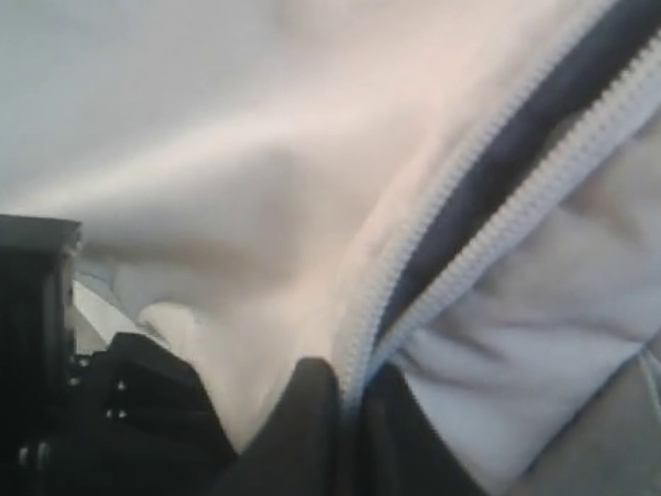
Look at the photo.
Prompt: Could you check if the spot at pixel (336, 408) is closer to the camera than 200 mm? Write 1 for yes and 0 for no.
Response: 1

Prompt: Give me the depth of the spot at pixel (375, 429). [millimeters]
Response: 94

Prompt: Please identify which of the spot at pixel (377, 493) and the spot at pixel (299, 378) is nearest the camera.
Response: spot at pixel (377, 493)

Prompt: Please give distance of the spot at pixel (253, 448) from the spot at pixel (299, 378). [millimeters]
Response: 21

